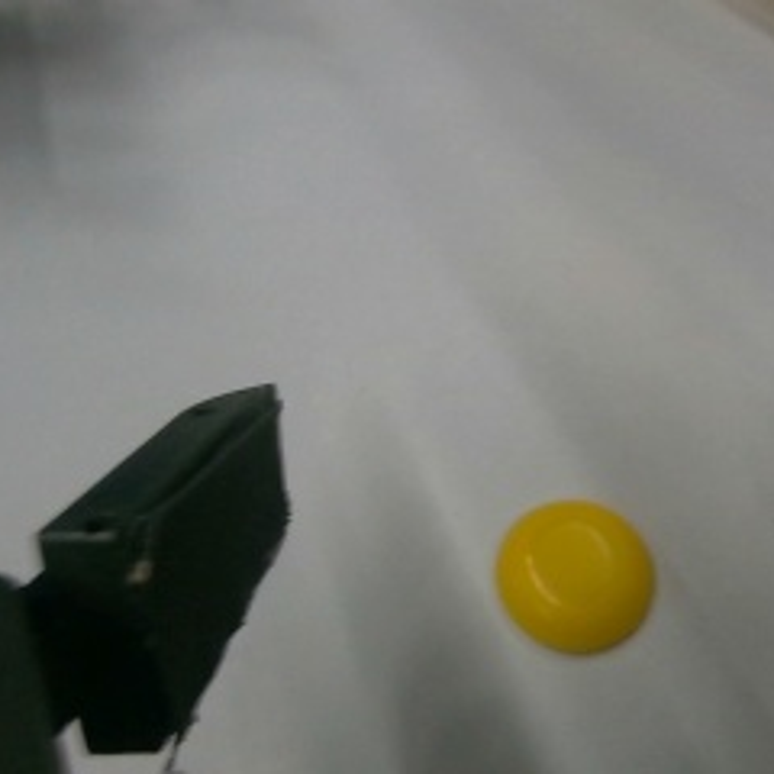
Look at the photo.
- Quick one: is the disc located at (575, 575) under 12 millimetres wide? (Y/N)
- N.
